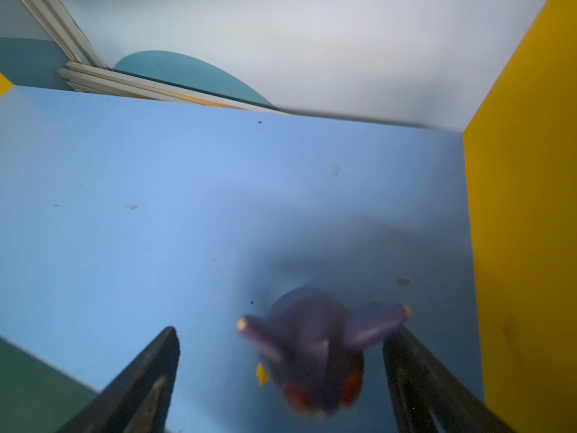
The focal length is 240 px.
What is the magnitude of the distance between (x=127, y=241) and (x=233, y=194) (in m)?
0.080

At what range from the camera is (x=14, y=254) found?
6.59 inches

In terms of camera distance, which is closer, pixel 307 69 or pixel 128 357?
pixel 128 357

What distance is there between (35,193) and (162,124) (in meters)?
0.119

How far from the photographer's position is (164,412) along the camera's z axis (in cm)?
8.6

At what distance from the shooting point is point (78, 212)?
180mm

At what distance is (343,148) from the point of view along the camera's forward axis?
185mm

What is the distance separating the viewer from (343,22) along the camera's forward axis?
22.1cm

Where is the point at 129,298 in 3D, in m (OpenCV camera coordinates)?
(-0.099, 0.047, 0.146)

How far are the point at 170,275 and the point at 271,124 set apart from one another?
0.135m

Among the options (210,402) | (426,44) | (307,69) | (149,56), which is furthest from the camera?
(149,56)

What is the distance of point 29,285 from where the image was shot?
155 mm

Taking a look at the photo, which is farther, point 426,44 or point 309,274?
point 426,44

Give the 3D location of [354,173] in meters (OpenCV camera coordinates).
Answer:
(0.046, -0.029, 0.174)

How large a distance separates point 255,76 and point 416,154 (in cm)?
22.7

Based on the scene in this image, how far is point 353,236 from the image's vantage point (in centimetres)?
15.3

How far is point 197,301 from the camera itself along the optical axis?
143 millimetres

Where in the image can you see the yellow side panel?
(545,225)
